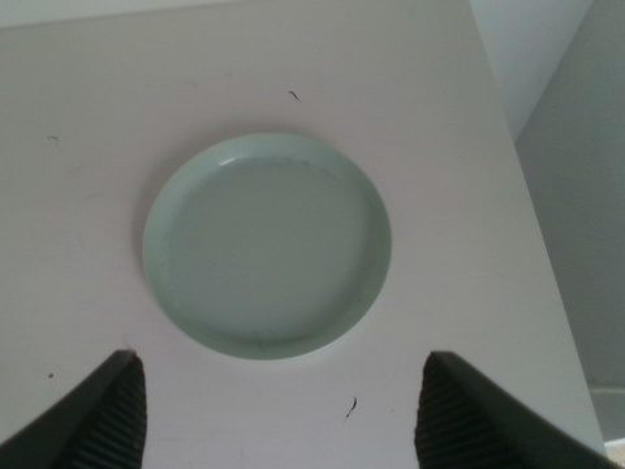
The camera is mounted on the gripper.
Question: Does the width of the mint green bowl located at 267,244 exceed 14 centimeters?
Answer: Yep

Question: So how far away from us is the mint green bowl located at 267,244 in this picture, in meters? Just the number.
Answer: 0.462

